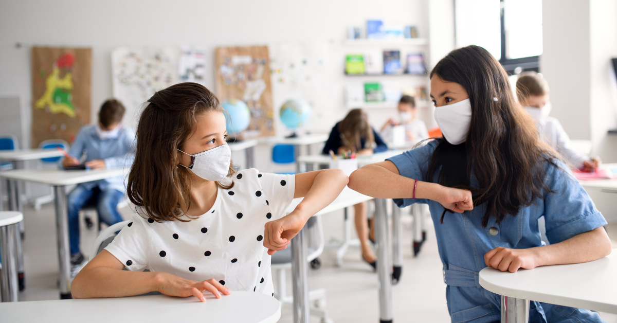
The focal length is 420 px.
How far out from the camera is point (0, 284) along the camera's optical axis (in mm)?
1873

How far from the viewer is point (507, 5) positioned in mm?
4754

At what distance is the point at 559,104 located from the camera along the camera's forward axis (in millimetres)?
3596

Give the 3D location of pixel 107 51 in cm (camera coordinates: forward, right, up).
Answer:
(550, -266, 145)

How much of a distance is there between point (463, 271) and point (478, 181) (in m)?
0.24

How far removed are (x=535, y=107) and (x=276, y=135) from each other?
3747 mm

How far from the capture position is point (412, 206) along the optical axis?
3.11 meters

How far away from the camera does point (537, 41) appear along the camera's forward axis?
438cm

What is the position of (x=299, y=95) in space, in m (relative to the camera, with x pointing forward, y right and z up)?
(5.65, -0.12, 0.90)

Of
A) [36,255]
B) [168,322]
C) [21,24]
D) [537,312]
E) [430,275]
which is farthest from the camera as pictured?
[21,24]

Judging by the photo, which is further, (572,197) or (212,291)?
(572,197)

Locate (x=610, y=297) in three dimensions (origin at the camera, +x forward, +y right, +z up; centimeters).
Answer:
(70, 51, -23)

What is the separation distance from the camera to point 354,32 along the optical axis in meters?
5.67

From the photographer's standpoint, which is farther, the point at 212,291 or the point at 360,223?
the point at 360,223

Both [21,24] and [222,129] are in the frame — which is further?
[21,24]

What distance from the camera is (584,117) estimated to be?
3395mm

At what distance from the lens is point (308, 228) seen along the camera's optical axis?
1.56m

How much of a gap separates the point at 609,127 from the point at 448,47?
2625 millimetres

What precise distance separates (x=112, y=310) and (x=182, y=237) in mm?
258

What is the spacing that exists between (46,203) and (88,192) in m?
3.12

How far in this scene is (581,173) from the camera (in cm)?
202

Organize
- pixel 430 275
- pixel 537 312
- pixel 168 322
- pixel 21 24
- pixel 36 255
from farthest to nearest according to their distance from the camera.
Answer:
pixel 21 24 → pixel 36 255 → pixel 430 275 → pixel 537 312 → pixel 168 322

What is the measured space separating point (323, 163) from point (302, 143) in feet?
3.75
